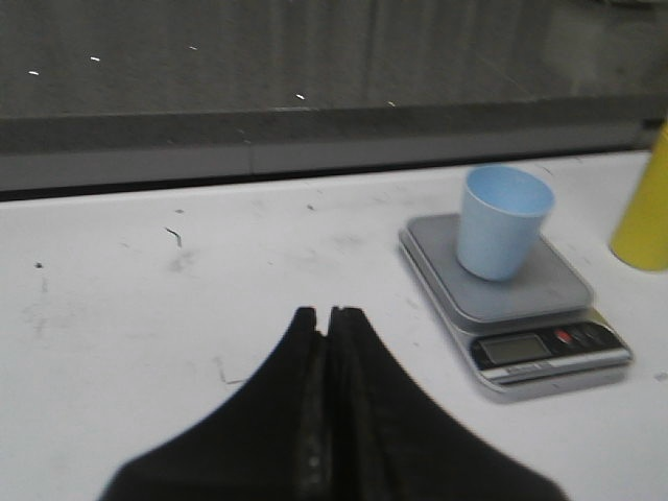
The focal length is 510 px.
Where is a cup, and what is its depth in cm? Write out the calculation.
Location: (495, 232)
Edges: (481, 276), (517, 169)
Apparent size = √((517 - 481)² + (276 - 169)²) = 113 px
Actual size ≈ 10.2 cm
Depth = focal length × actual size / apparent size = 510 × 10.2 / 113 = 46.0 cm
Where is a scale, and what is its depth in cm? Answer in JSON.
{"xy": [532, 338], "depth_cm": 43.9}
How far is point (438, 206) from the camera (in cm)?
62.8
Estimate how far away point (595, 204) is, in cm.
66.6
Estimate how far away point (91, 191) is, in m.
0.592
